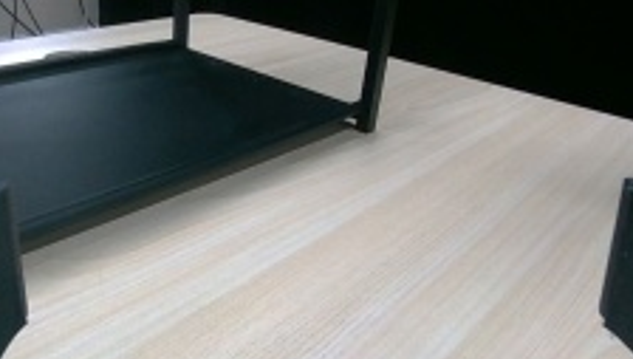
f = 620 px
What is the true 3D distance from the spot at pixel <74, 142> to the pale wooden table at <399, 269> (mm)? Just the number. 181
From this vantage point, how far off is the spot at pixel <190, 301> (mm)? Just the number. 218
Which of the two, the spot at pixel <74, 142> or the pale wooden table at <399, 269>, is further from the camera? spot at pixel <74, 142>
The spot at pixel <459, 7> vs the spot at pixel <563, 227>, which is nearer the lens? spot at pixel <563, 227>
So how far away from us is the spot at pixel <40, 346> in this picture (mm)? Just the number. 187
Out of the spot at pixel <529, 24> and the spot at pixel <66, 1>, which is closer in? spot at pixel <529, 24>
